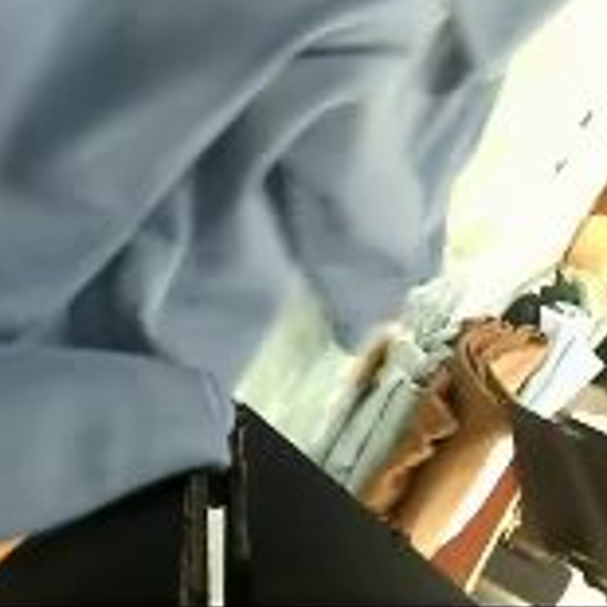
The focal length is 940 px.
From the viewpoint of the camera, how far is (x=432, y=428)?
50.1cm

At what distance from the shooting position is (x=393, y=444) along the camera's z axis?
507 millimetres

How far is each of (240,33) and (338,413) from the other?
308 mm

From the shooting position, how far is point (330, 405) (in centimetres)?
47.8

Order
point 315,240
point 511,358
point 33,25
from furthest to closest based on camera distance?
point 511,358, point 315,240, point 33,25

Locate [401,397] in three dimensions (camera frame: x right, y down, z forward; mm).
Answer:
(53, 51, 515)

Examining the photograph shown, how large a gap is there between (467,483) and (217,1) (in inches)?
13.99

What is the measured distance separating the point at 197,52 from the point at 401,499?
0.357m

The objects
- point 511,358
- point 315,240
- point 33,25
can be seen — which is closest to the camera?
point 33,25

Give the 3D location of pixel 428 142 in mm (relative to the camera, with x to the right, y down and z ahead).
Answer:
(50, -64, 379)

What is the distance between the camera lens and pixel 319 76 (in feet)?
0.839

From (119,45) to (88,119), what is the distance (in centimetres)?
1.7

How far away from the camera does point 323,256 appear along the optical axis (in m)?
0.330

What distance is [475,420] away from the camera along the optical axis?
50.1 centimetres

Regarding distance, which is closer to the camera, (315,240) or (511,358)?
(315,240)

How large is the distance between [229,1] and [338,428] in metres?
0.333

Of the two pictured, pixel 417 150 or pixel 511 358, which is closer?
pixel 417 150

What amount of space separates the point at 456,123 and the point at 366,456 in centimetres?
20.0

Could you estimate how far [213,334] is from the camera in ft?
0.964

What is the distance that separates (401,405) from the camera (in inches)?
20.22

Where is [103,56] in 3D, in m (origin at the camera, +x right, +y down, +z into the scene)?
(-0.040, -0.050, 0.187)

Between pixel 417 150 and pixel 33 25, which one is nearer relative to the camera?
pixel 33 25

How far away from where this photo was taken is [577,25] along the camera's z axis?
20.55 inches
